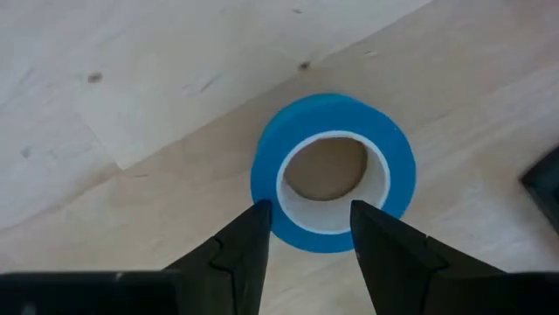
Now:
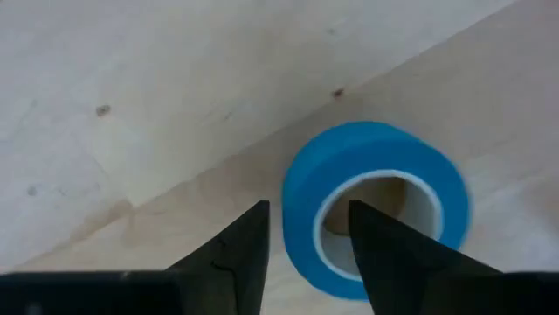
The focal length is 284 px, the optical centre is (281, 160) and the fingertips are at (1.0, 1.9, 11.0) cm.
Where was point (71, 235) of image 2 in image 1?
[61, 197]
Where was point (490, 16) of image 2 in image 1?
[430, 3]
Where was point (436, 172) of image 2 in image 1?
[384, 135]
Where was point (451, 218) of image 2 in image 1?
[397, 180]
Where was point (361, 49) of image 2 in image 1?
[323, 27]
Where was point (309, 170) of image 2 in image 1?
[275, 130]
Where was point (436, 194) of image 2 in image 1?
[383, 155]
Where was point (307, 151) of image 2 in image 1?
[276, 117]
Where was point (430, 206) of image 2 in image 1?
[379, 166]
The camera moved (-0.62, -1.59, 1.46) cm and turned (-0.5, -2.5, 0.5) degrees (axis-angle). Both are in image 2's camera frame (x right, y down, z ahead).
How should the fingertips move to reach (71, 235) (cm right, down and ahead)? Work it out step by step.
Match in image 1: (61, 197)
Lens distortion: small
Corrected for the turn = (61, 197) rotated by (0.5, 2.5, -0.5) degrees = (81, 195)
Parallax in y = 195 - 235 = -40 px
Pixels from centre = 195 - 160 = 35 px
Depth = (focal length · move down - pixels from centre · move ahead) / parallax = (284 · (-1.59) - 35 · 1.46) / (-40) = (-451.56 - 51.1) / (-40) = -502.66 / (-40) = 12.6 cm
Right of the camera ≈ -9.5 cm
Down from the camera ≈ 3.4 cm
From the fingertips = (right, down, depth) - fingertips = (-9.5, 3.4, 12.6) - (1.0, 1.9, 11.0) = (-10.5, 1.5, 1.6) cm
Is that point where the fingertips would close? no
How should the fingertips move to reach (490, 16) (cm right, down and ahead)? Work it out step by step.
Match in image 1: (430, 3)
Lens distortion: small
Corrected for the turn = (430, 3) rotated by (0.5, 2.5, -0.5) degrees = (446, -6)
Parallax in x = 446 - 490 = -44 px
Pixels from centre = 446 - 281 = 165 px
Depth = (focal length · move right - pixels from centre · move ahead) / parallax = (284 · (-0.62) - 165 · 1.46) / (-44) = (-176.08 - 240.9) / (-44) = -416.98 / (-44) = 9.5 cm
Right of the camera ≈ 7.1 cm
Down from the camera ≈ -4.9 cm
From the fingertips = (right, down, depth) - fingertips = (7.1, -4.9, 9.5) - (1.0, 1.9, 11.0) = (6.1, -6.8, -1.5) cm
Is that point where the fingertips would close? no
